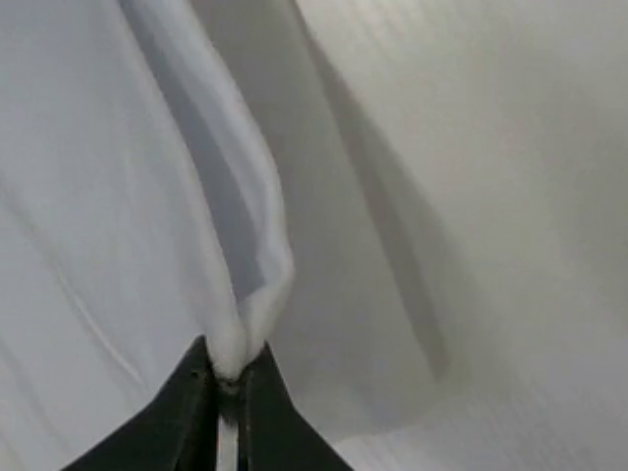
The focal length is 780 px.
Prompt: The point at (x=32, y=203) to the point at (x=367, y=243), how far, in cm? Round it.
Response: 12 cm or so.

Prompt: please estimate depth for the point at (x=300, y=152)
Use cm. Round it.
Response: About 24 cm from the camera.

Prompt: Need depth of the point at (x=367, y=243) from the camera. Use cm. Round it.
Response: Depth: 25 cm.

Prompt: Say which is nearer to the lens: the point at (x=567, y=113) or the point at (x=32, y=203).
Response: The point at (x=567, y=113).

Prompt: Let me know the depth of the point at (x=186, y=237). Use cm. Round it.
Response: Maybe 23 cm.

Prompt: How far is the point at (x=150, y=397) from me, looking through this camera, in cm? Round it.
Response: 26 cm.

